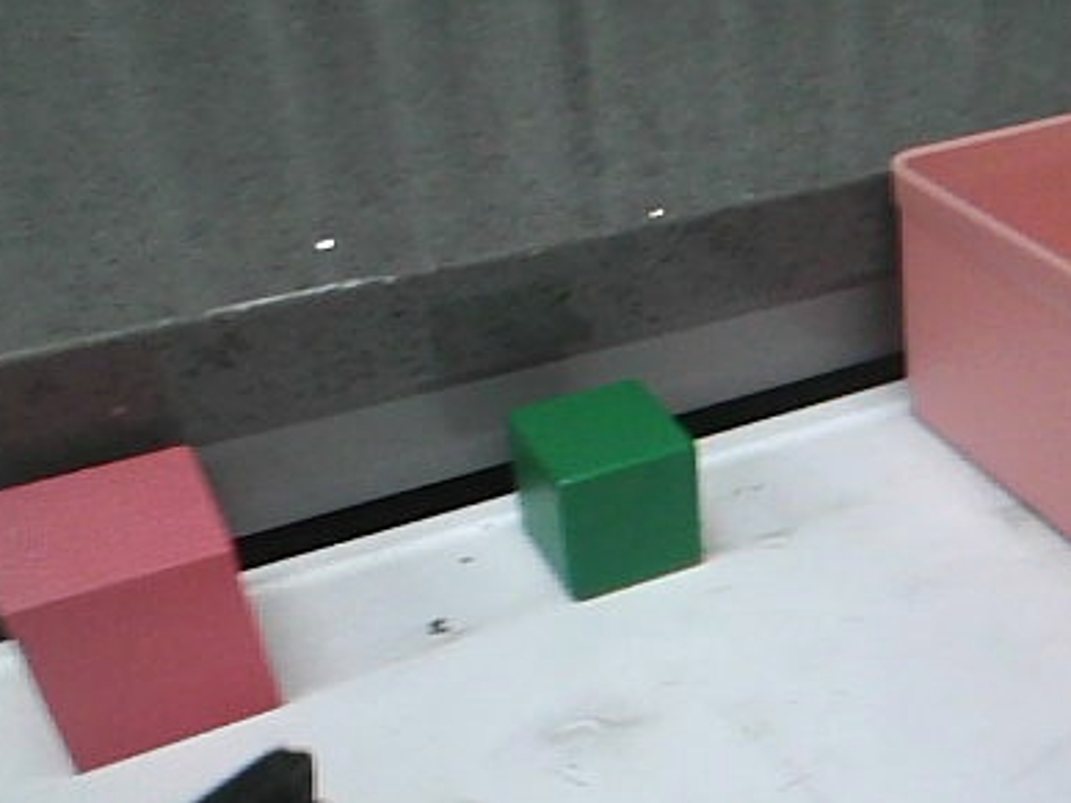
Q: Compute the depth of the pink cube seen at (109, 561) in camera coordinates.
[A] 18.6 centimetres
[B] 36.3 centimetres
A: B
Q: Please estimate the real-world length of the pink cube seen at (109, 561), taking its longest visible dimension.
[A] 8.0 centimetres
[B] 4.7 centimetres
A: A
